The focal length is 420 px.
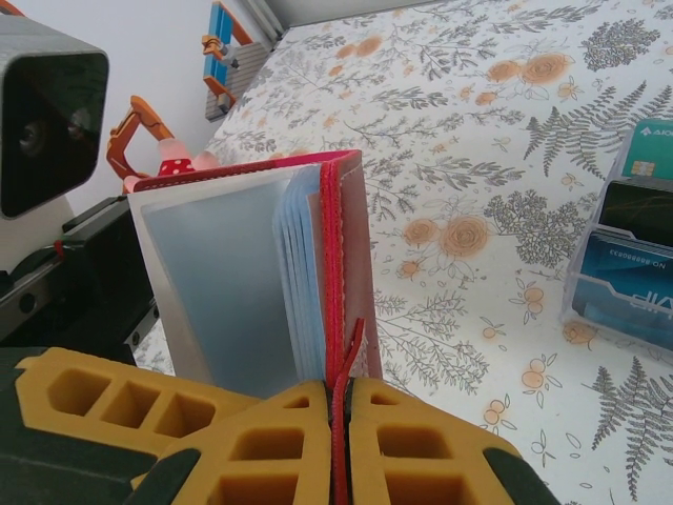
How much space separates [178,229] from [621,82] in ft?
1.293

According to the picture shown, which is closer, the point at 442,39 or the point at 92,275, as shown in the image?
the point at 92,275

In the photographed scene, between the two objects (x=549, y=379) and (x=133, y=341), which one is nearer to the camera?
(x=133, y=341)

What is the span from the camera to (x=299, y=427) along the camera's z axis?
0.071m

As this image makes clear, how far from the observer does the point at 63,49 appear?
10.7 centimetres

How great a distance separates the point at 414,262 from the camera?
36.8 centimetres

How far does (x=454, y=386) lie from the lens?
298mm

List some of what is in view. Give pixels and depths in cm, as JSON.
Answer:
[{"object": "card holder", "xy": [247, 280], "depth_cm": 11.7}]

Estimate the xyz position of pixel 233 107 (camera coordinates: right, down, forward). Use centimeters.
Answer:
(-17.7, -24.5, 70.4)

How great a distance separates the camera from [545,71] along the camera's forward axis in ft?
1.305

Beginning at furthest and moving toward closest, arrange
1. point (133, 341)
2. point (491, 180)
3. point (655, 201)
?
1. point (491, 180)
2. point (655, 201)
3. point (133, 341)

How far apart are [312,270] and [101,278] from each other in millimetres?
98

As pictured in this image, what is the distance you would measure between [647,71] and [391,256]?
0.864 feet

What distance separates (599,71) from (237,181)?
1.292ft

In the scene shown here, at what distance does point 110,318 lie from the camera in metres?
0.151

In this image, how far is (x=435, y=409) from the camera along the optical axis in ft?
0.250

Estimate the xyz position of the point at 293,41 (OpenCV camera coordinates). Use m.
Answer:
(-0.076, -0.362, 0.711)

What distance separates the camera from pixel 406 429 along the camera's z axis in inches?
2.82
